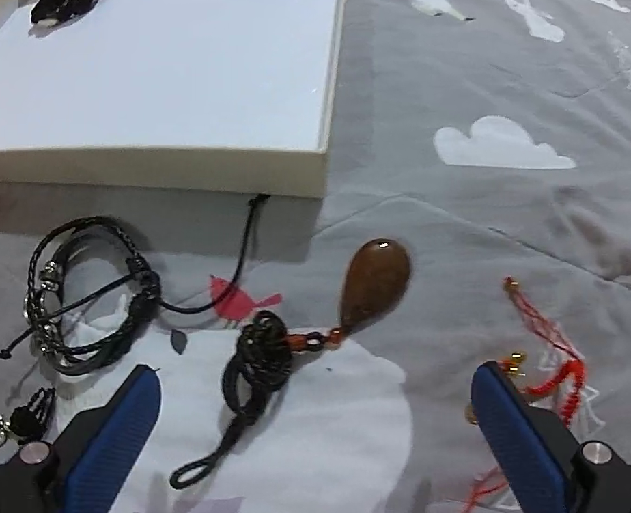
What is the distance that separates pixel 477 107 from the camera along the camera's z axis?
21.1 centimetres

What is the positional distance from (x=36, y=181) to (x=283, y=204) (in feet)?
0.46

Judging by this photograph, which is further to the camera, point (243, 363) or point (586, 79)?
point (586, 79)

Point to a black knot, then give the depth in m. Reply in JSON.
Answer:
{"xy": [22, 417], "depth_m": 0.134}

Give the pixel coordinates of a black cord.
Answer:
[255,366]

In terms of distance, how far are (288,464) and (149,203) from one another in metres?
0.13

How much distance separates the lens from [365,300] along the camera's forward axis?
0.17 meters

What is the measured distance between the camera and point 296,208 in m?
0.18

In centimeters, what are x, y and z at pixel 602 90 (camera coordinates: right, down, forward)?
(19.4, -11.1, 22.0)

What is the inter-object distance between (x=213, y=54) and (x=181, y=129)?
6.2 cm

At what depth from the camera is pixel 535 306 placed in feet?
0.54

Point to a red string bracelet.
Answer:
(575,371)

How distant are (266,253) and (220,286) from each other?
24mm

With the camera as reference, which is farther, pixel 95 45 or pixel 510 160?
pixel 95 45

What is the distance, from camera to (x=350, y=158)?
0.646ft

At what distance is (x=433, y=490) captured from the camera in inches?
5.37

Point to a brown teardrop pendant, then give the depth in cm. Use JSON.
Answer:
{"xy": [374, 287], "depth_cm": 16.5}

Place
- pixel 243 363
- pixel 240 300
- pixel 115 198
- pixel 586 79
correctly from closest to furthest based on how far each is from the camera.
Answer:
pixel 243 363
pixel 240 300
pixel 115 198
pixel 586 79

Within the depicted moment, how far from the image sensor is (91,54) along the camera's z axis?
0.781 ft

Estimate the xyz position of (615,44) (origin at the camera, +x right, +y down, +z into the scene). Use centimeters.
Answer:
(24.4, -17.1, 24.5)

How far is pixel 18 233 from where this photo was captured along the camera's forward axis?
0.18 metres
